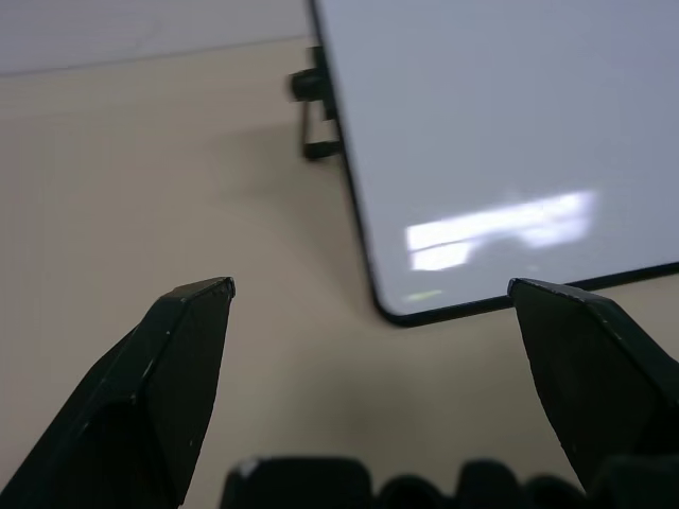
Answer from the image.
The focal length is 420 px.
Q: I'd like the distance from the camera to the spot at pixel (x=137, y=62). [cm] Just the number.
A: 40
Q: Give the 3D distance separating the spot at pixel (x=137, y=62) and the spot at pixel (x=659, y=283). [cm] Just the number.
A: 45
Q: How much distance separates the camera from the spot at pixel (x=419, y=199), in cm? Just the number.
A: 18
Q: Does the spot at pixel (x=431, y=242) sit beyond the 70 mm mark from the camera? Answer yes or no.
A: Yes.
